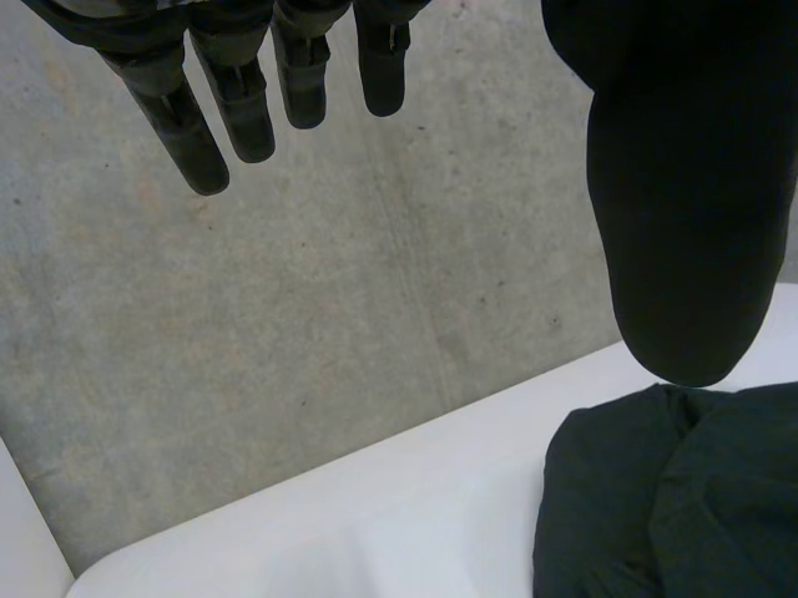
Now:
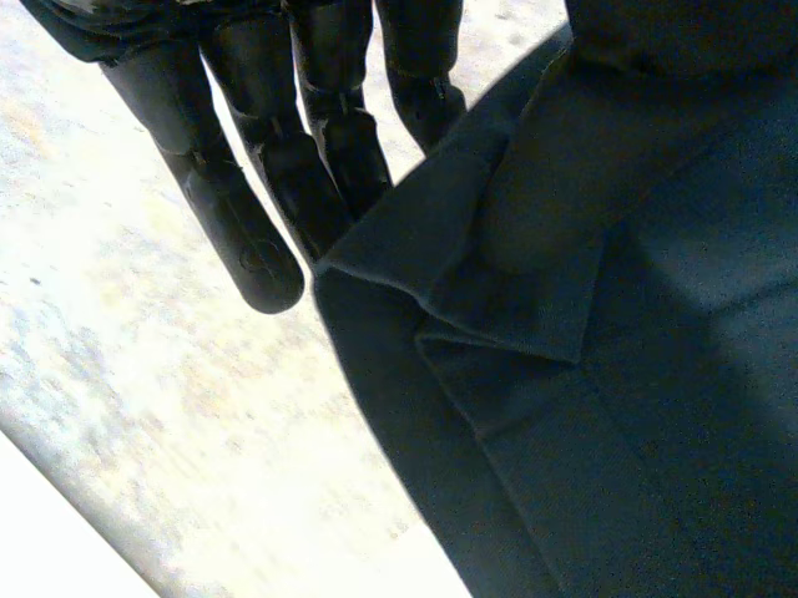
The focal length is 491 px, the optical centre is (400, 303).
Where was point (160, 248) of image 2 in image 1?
[137, 216]
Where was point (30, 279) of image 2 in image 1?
[13, 199]
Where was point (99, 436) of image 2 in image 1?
[22, 344]
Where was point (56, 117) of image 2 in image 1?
[90, 83]
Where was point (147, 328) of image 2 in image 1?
[101, 273]
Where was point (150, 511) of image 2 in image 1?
[43, 417]
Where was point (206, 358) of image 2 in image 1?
[141, 312]
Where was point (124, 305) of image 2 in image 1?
[88, 248]
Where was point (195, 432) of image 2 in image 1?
[108, 366]
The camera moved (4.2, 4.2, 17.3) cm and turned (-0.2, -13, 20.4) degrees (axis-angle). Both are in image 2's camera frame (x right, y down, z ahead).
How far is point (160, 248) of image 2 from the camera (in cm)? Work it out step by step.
Same point in image 1: (137, 216)
Lens distortion: small
With the camera's turn undone = (137, 216) rotated by (0.2, 13, -20.4) degrees = (252, 292)
Parallax in x = 252 − 160 = 92 px
Pixels from centre = 252 − 400 = -148 px
Depth = (focal length × move right − pixels from centre × move ahead) / parallax = (491 × 4.2 − (-148) × 17.3) / 92 = (2062.2 − (-2560.4)) / 92 = 4622.6 / 92 = 50.2 cm
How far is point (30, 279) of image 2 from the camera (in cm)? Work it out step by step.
Same point in image 1: (13, 199)
Lens distortion: small
With the camera's turn undone = (13, 199) rotated by (0.2, 13, -20.4) degrees = (157, 316)
Parallax in x = 157 − 30 = 127 px
Pixels from centre = 157 − 400 = -243 px
Depth = (focal length × move right − pixels from centre × move ahead) / parallax = (491 × 4.2 − (-243) × 17.3) / 127 = (2062.2 − (-4203.9)) / 127 = 6266.1 / 127 = 49.3 cm
